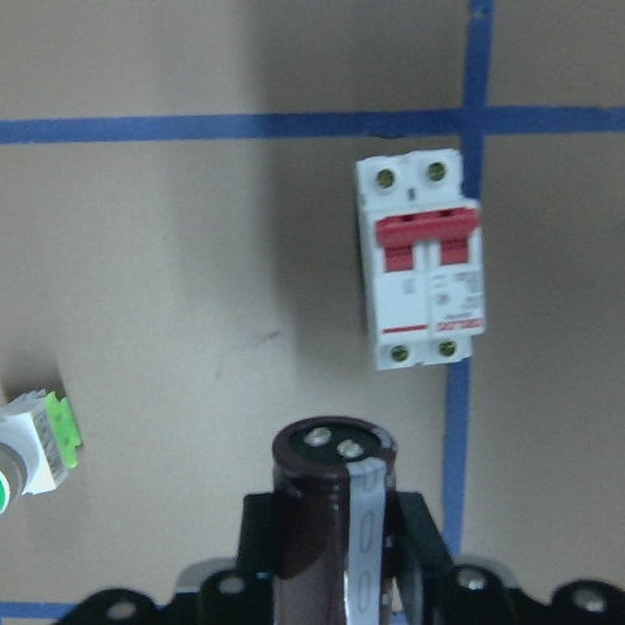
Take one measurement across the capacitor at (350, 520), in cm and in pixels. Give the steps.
Actual size ≈ 2.8 cm
Opposite edges: (275, 520), (393, 520)
Size in pixels = 393 − 275 = 118 px
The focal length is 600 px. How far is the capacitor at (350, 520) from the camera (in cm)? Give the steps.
Depth = focal length × actual size / size in pixels = 600 × 2.8 / 118 = 14.2 cm
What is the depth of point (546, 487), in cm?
27.8
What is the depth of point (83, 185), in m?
0.26
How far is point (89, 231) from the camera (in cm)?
26.1
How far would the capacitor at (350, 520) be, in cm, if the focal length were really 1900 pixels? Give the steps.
Depth = focal length × actual size / size in pixels = 1900 × 2.8 / 118 = 45.1 cm
